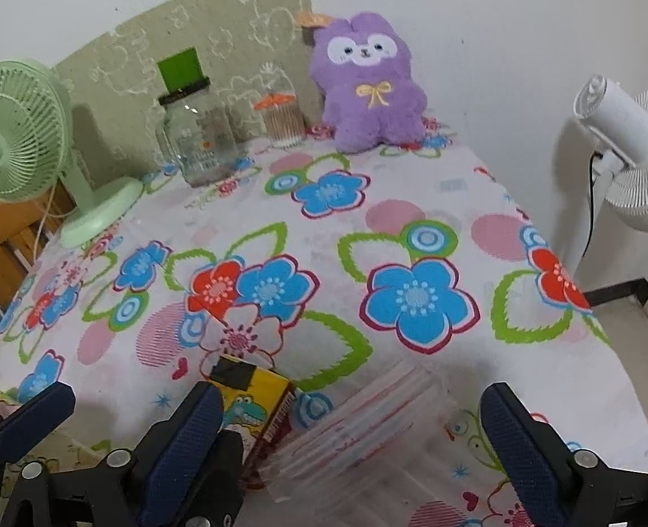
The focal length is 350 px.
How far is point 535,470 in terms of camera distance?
6.3 centimetres

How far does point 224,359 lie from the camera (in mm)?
199

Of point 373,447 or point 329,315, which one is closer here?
point 373,447

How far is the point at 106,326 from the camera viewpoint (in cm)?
28.4

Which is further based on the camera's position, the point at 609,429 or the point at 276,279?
the point at 276,279

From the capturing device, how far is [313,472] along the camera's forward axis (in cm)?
14.5

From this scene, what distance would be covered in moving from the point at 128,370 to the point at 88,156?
513 mm

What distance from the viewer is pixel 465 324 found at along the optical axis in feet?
0.68

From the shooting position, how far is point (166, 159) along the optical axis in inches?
22.15

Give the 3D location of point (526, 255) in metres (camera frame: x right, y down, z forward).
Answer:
(0.159, -0.009, 0.240)

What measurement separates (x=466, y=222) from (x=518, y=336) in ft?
0.41

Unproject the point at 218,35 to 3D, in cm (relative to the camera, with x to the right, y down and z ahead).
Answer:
(-17.0, -35.5, 43.3)

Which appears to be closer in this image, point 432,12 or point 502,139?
point 432,12

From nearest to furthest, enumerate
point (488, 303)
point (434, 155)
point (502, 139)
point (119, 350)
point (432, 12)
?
point (488, 303) → point (119, 350) → point (434, 155) → point (432, 12) → point (502, 139)

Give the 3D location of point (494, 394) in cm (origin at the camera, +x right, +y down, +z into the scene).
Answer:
(5.5, 4.2, 9.6)

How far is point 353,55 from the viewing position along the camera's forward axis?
0.39 m

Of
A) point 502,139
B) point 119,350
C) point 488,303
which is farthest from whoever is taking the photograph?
point 502,139

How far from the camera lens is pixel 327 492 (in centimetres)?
14.9

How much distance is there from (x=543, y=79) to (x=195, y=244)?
630 mm

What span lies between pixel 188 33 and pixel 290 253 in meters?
0.42

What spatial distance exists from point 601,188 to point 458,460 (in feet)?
1.82

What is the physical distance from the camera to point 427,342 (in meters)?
0.20

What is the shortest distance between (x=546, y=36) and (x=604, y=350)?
1.850 ft
